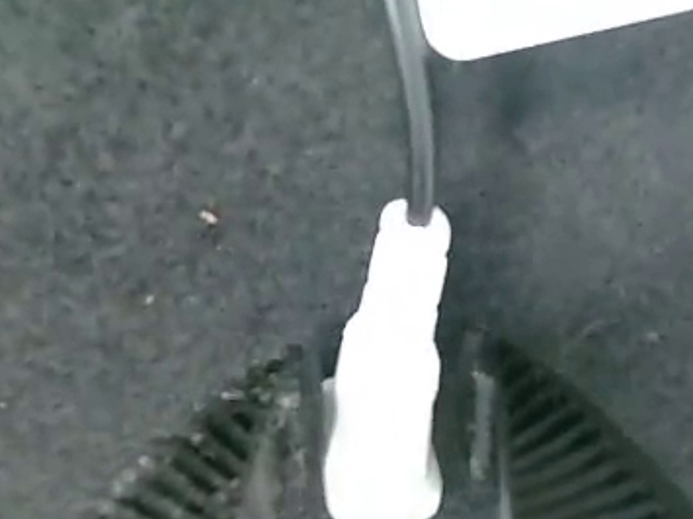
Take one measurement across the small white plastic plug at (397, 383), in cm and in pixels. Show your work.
Real size: about 1.6 cm
Edges: (327, 381), (438, 385)
Size in pixels = sqrt((438 - 327)^2 + (385 - 381)^2) = 111 px
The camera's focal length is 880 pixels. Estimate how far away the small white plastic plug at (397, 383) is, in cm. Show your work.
Depth = focal length * real size / size in pixels = 880 * 1.6 / 111 = 12.7 cm
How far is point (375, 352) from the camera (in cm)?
11.6
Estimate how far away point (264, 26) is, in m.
0.109
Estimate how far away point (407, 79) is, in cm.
10.8
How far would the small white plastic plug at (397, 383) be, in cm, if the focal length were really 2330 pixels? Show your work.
Depth = focal length * real size / size in pixels = 2330 * 1.6 / 111 = 33.6 cm
